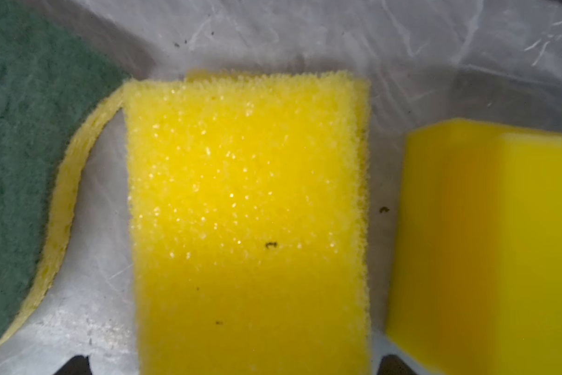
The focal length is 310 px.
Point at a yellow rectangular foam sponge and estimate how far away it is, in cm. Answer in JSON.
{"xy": [247, 151], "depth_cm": 9.0}
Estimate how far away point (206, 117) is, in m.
0.089
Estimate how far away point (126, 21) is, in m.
0.131
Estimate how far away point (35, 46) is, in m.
0.105
